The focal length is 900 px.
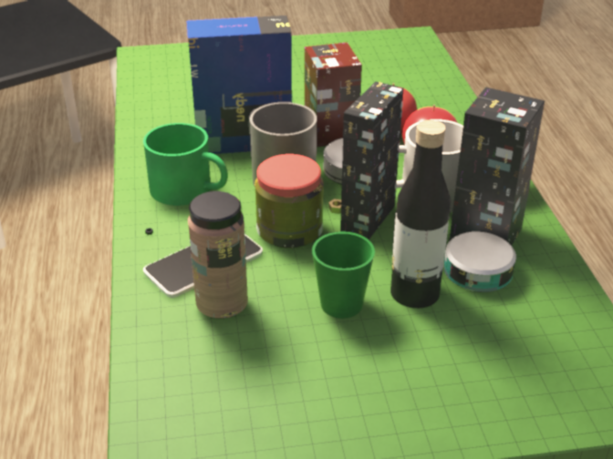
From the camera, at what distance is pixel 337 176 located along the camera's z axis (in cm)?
127.3

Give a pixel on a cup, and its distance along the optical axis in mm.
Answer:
[342, 283], 1012 mm

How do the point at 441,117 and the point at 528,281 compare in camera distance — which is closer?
the point at 528,281

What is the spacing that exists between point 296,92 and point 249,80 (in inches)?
9.22

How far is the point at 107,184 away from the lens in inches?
100.07

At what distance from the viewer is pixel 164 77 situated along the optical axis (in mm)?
1550

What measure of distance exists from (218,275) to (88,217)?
1.491 m

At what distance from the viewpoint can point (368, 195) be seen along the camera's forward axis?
3.705 feet

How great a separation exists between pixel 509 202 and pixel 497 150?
7.1 centimetres

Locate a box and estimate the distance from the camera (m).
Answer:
(495, 164), 1.078 m

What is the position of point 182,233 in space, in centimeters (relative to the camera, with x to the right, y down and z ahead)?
(-16.4, 0.5, 118.8)

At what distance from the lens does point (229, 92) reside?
4.233 ft

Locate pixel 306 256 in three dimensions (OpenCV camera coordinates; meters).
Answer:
(-0.001, 0.034, 1.149)

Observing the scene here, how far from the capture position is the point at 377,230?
1.194 metres

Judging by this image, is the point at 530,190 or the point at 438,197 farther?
the point at 530,190

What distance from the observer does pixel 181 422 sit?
92.6 centimetres

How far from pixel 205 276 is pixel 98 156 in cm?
174.8

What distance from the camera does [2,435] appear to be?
180.5cm

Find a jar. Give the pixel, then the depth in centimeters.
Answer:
[218,254], 99.0 centimeters
